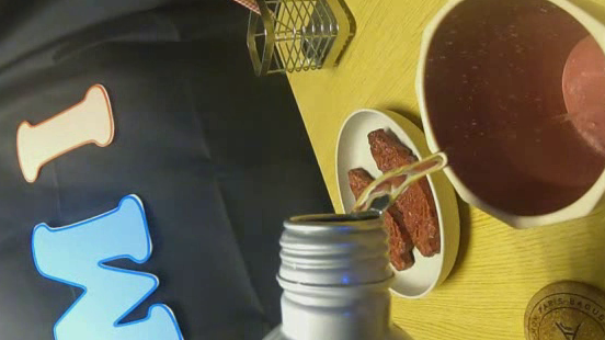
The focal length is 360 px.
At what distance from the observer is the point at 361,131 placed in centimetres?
38.7

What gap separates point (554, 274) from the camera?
18.1cm

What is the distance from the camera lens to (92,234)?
58.6 cm

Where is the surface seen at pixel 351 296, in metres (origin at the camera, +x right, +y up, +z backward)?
(0.011, -0.035, -0.081)

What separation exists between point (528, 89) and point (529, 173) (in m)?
0.049

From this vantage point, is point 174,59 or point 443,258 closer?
point 443,258

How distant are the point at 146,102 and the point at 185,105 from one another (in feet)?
0.304

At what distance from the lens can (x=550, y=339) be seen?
172 millimetres

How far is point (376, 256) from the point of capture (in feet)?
0.283

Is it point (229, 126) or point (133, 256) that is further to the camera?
point (229, 126)

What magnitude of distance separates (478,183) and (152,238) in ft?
1.943

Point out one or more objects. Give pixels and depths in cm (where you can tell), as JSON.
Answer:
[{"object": "wire rack", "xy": [296, 33]}, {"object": "small white plate", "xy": [438, 264], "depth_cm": 26.0}, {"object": "round brown coaster", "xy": [580, 335], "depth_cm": 14.8}]

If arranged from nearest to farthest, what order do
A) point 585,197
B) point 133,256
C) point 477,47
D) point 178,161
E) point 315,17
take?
point 585,197 → point 477,47 → point 315,17 → point 133,256 → point 178,161

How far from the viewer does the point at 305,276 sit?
0.084 m

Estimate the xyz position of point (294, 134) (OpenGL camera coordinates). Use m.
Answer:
(-0.017, 0.079, -0.686)

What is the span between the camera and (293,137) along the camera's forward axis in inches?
26.89

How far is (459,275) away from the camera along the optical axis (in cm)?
28.0
